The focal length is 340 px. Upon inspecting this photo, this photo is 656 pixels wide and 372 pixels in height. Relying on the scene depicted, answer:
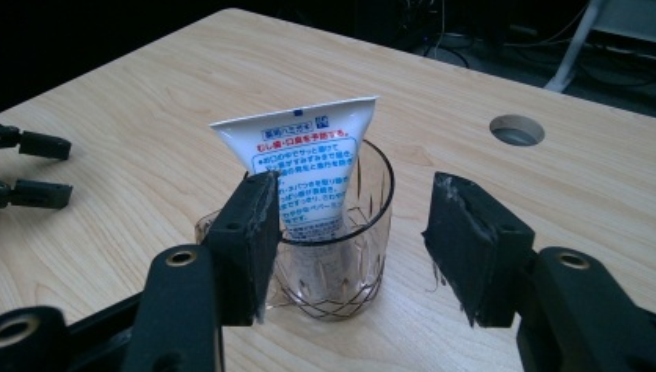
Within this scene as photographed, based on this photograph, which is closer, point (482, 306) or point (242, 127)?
point (482, 306)

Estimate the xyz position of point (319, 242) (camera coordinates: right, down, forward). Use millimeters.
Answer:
(-4, 24, 145)

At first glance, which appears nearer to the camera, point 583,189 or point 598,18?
point 583,189

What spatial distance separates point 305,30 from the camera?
53.2 cm

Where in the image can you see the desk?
(138, 116)

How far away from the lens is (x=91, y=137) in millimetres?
392

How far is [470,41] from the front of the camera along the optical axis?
1.785 m

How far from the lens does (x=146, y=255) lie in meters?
0.273

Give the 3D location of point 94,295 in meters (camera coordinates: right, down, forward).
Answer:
(-0.174, 0.082, 0.252)

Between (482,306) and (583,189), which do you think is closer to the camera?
(482,306)

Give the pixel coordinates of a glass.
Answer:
(341, 258)

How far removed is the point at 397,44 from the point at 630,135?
1484 mm

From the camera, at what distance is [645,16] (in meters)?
1.193

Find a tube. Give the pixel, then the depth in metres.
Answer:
[300,164], 0.134 metres

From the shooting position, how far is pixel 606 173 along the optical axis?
0.286m

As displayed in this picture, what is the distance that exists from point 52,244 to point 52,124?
0.682ft

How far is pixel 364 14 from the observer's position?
4.788 feet

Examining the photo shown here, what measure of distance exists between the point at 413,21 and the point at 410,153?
1.583 meters

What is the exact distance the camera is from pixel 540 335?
0.065 metres

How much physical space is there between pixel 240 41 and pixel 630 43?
73.61 inches
